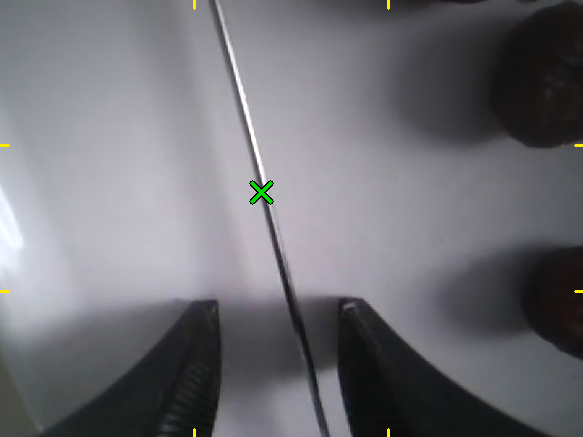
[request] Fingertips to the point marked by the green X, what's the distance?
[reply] 0.037 m.
